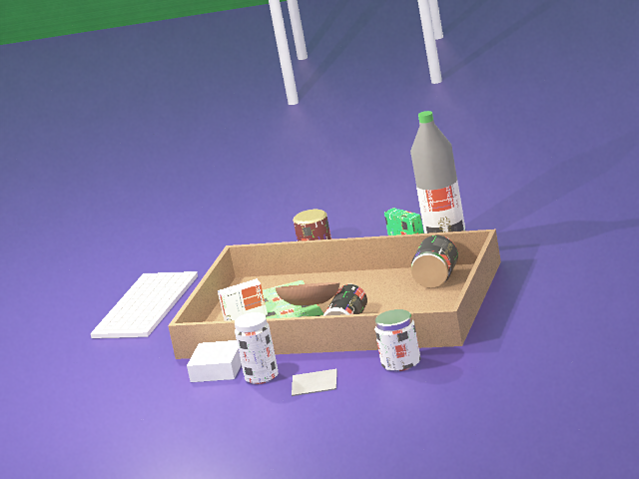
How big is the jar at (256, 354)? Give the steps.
True size ~ 13.8 cm
Endpoints: (248, 313), (263, 382)
Apparent size = sqrt((263 - 248)**2 + (382 - 313)**2) = 71 px
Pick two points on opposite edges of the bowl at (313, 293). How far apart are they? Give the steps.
True size ~ 11.5 cm
Endpoints: (279, 296), (336, 292)
Apparent size = sqrt((336 - 279)**2 + (296 - 292)**2) = 57 px
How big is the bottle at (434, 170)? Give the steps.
True size ~ 26.3 cm
Endpoints: (425, 112), (445, 232)
Apparent size = sqrt((445 - 425)**2 + (232 - 112)**2) = 122 px
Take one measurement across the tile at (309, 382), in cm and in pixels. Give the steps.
True size ~ 8.5 cm
Endpoints: (292, 385), (336, 379)
Apparent size = sqrt((336 - 292)**2 + (385 - 379)**2) = 44 px
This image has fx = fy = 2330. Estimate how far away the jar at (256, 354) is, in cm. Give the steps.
Distance from the camera = focal length * true size / apparent size = 2330 * 13.8 / 71 = 452.9 cm
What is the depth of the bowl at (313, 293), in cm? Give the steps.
Distance from the camera = focal length * true size / apparent size = 2330 * 11.5 / 57 = 470.1 cm
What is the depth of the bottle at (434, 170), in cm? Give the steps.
Distance from the camera = focal length * true size / apparent size = 2330 * 26.3 / 122 = 502.3 cm
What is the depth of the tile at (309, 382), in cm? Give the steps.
Distance from the camera = focal length * true size / apparent size = 2330 * 8.5 / 44 = 450.1 cm
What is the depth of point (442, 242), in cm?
482.5
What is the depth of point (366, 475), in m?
4.110
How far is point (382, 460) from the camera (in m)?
4.152
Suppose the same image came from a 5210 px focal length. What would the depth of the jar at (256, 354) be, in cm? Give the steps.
Distance from the camera = focal length * true size / apparent size = 5210 * 13.8 / 71 = 1012.6 cm
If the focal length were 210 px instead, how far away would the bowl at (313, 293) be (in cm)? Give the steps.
Distance from the camera = focal length * true size / apparent size = 210 * 11.5 / 57 = 42.4 cm
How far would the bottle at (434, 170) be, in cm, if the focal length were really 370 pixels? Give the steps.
Distance from the camera = focal length * true size / apparent size = 370 * 26.3 / 122 = 79.8 cm
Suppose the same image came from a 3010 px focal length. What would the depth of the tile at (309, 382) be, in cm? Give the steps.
Distance from the camera = focal length * true size / apparent size = 3010 * 8.5 / 44 = 581.5 cm
